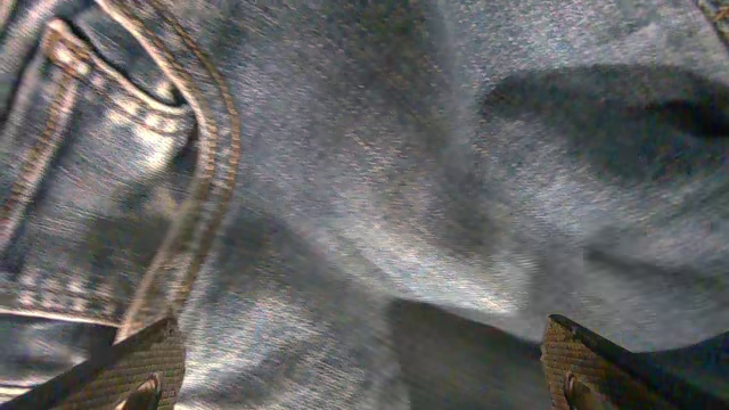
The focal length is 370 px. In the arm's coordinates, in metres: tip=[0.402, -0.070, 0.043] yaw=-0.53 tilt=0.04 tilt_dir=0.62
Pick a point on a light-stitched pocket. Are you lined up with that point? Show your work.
Light-stitched pocket: pixel (97, 163)
Where the gripper would land: (361, 245)
Offset right in the picture: about -0.090 m
Offset up in the picture: about 0.032 m
Picture right, in the arm's axes = (cos(yaw), sin(yaw)) = (cos(-0.53), sin(-0.53)) = (0.863, -0.506)
Picture up, in the arm's axes = (-sin(yaw), cos(yaw)) = (0.506, 0.863)
Move = offset right * picture right + offset up * picture up = -0.090 * (0.863, -0.506) + 0.032 * (0.506, 0.863) = (-0.061, 0.073) m
Goal = tip + move = (0.402, -0.070) + (-0.061, 0.073) = (0.341, 0.003) m
Distance to move = sqrt((-0.061)^2 + 0.073^2) = 0.095 m
Lined up (within 0.02 m)? 0.095 >= 0.02, so no
